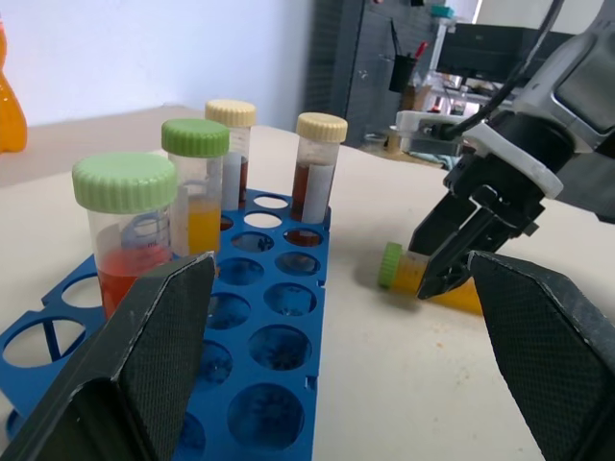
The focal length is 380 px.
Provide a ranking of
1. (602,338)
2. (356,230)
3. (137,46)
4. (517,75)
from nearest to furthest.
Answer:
1. (602,338)
2. (517,75)
3. (356,230)
4. (137,46)

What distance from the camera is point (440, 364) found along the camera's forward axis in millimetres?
226

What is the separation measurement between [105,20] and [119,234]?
62.3 cm

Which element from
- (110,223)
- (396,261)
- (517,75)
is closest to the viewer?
(110,223)

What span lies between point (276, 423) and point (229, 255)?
4.35 inches

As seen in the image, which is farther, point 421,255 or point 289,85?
point 289,85

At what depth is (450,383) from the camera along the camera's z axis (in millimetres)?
213

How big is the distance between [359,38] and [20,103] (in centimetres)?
87.4

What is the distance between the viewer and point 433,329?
0.252 meters

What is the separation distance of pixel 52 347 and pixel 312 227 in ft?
0.565

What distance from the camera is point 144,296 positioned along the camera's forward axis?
0.070 metres

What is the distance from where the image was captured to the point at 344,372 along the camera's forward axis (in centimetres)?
21.1

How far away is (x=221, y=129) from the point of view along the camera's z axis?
0.207 m

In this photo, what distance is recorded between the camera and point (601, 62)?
21.1 cm

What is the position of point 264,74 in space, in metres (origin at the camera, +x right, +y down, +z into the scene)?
(-0.110, -0.421, 0.993)

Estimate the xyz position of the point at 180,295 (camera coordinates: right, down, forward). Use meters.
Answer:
(-0.026, 0.013, 0.078)

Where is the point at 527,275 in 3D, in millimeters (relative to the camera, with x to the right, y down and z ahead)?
(45, 8, 77)

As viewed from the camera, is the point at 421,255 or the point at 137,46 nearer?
the point at 421,255

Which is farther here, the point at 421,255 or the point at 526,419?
the point at 421,255

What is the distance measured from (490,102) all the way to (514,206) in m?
0.065

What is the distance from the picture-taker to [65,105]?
0.583m

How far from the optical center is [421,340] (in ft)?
0.795
